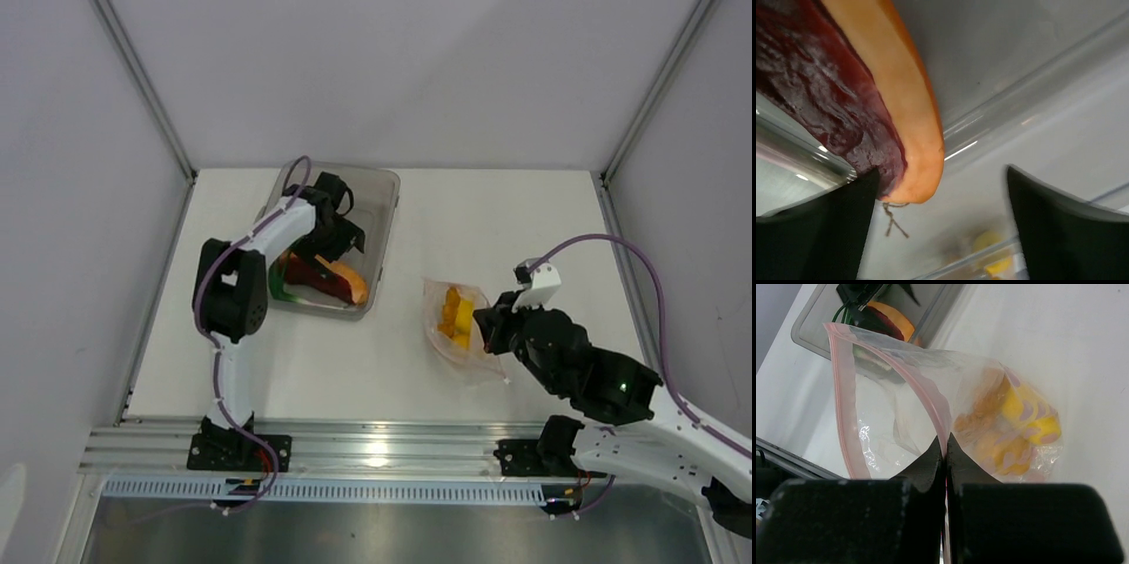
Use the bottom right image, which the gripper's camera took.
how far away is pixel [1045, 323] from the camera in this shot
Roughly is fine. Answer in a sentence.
Pixel [1045, 323] is at a depth of 42 cm.

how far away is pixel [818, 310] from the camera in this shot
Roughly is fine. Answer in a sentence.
Pixel [818, 310] is at a depth of 62 cm.

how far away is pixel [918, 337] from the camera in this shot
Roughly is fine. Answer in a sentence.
Pixel [918, 337] is at a depth of 49 cm.

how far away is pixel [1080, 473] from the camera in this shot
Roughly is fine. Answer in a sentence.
Pixel [1080, 473] is at a depth of 34 cm.

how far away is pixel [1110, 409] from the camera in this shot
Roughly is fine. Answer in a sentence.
Pixel [1110, 409] is at a depth of 35 cm.

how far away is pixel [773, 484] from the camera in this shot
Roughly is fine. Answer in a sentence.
Pixel [773, 484] is at a depth of 47 cm.

